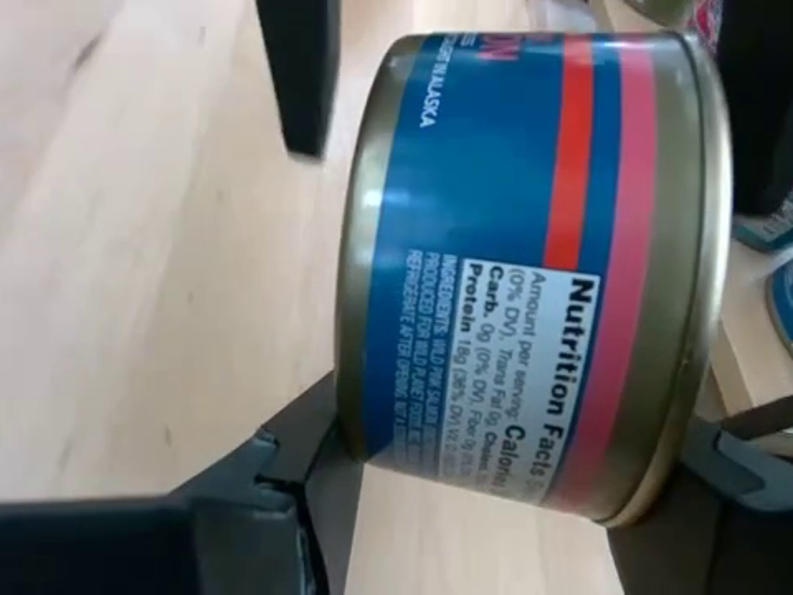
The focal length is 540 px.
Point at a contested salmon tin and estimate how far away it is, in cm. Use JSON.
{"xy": [536, 255], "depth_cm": 6.6}
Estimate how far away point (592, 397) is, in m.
0.068
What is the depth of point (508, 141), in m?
0.068
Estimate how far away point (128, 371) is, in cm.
16.2
